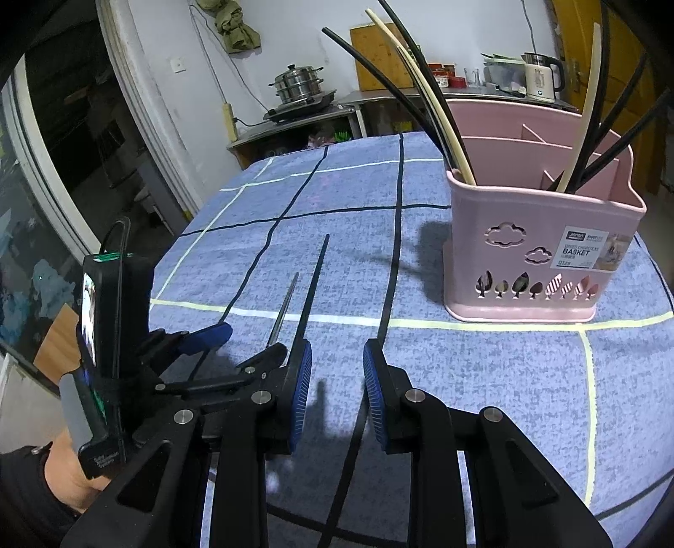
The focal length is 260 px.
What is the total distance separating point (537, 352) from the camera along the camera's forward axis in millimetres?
138

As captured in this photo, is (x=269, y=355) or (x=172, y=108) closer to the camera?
(x=269, y=355)

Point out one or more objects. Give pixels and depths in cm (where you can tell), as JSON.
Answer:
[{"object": "steel pot", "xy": [299, 82], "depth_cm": 103.0}, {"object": "pink utensil basket", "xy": [543, 249], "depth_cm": 11.5}, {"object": "phone", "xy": [107, 337]}, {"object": "kettle", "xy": [541, 76]}]

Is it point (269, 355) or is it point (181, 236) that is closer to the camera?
point (269, 355)

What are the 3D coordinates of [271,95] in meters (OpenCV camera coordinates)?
(-0.419, -1.238, 1.342)

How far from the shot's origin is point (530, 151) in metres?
0.11

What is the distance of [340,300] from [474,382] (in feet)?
0.42

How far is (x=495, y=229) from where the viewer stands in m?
0.12

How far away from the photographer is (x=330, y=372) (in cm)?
18.0

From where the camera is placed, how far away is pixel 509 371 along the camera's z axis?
0.14 metres

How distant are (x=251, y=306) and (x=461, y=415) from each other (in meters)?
0.22

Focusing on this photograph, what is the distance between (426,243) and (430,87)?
16.2 cm

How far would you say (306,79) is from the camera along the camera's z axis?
1.03 m

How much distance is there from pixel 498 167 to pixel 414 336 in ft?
0.43

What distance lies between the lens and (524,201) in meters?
0.10

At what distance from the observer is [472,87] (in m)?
0.92

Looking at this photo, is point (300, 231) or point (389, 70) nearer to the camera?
point (300, 231)

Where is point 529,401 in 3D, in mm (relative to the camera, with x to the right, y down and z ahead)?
(126, 76, 119)
